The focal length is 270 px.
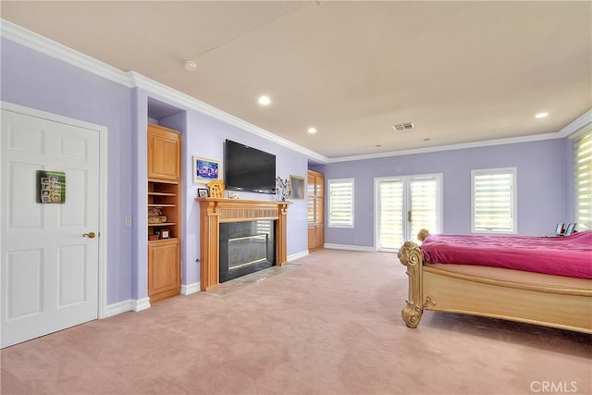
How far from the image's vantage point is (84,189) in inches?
110

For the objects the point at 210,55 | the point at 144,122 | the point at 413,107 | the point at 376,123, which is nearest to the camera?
the point at 210,55

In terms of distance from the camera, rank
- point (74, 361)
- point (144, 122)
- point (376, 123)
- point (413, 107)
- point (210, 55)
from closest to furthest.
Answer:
point (74, 361)
point (210, 55)
point (144, 122)
point (413, 107)
point (376, 123)

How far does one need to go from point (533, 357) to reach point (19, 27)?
5.00 metres

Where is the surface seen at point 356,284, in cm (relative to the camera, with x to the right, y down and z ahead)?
(95, 136, 426)

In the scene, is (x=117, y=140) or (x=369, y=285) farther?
(x=369, y=285)

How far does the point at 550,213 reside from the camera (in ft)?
17.8

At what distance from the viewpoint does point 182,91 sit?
3.52 meters

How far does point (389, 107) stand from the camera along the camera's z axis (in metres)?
3.96

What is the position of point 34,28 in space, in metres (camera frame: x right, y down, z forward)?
(-2.22, -1.44, 2.31)

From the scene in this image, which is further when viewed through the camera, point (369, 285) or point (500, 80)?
point (369, 285)

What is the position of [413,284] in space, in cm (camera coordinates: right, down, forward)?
(121, 89, 279)

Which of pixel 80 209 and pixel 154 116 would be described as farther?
pixel 154 116

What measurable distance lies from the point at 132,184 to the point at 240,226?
6.04ft

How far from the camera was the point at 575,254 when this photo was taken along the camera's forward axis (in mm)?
2307

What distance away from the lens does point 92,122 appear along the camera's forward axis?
2.87 metres

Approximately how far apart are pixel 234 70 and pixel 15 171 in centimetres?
218

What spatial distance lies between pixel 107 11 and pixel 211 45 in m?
0.78

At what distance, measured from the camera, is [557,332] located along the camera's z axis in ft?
8.55

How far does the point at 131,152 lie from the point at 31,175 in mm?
935

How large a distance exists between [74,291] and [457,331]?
3.78 metres

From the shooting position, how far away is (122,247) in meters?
3.11

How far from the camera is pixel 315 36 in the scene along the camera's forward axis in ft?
7.66
